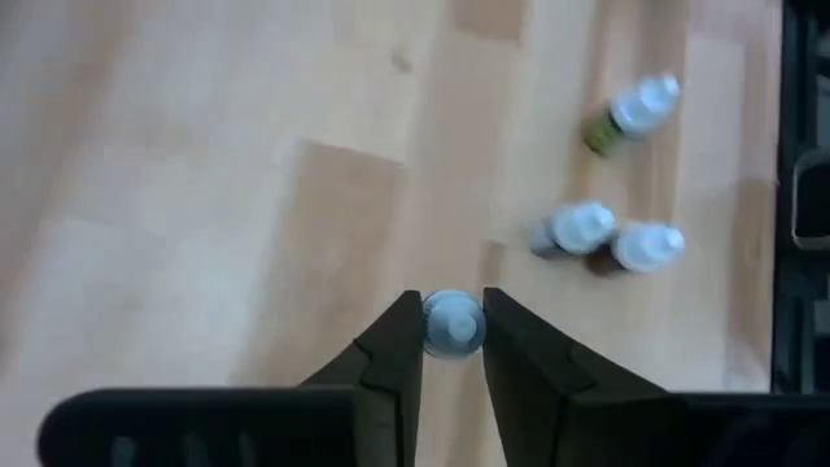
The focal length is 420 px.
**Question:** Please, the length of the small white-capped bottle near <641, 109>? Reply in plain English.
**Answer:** Maybe 4.6 centimeters.

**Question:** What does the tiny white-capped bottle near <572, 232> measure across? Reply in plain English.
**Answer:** It measures about 1.8 centimeters.

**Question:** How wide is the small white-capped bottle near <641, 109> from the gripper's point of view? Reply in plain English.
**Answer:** It measures about 2.0 centimeters.

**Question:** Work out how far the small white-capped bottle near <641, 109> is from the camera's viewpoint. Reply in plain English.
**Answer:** Maybe 16.7 centimeters.

